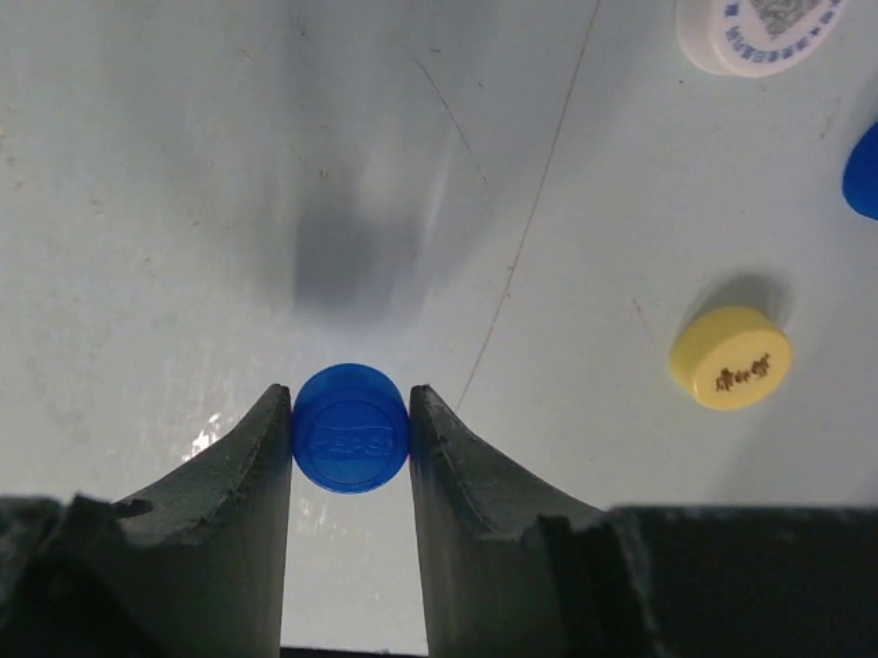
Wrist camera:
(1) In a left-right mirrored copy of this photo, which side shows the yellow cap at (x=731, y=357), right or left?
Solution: left
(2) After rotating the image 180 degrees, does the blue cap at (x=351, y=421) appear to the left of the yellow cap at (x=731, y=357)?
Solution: no
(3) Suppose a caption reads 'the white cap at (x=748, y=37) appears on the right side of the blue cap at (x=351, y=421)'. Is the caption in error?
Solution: no
